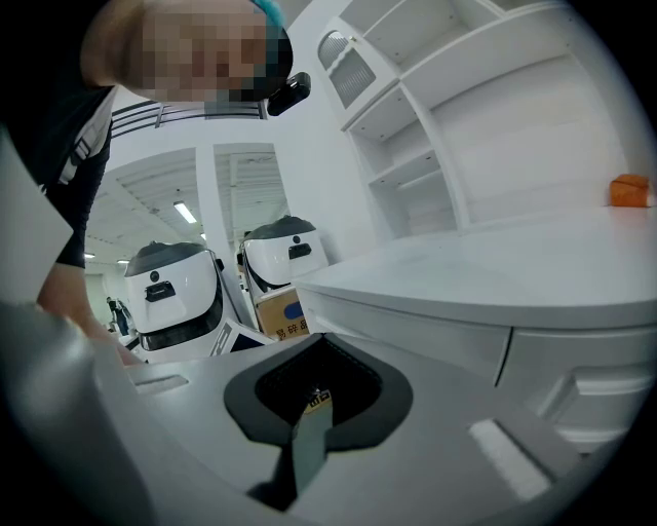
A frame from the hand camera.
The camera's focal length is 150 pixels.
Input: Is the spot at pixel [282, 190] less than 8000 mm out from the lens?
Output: Yes.
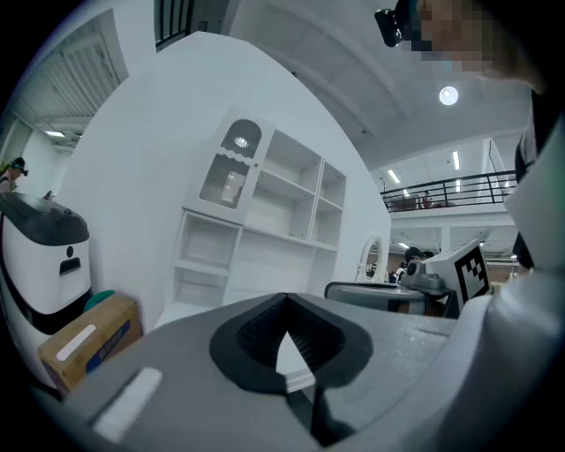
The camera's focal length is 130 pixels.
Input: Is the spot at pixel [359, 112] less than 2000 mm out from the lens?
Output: No.
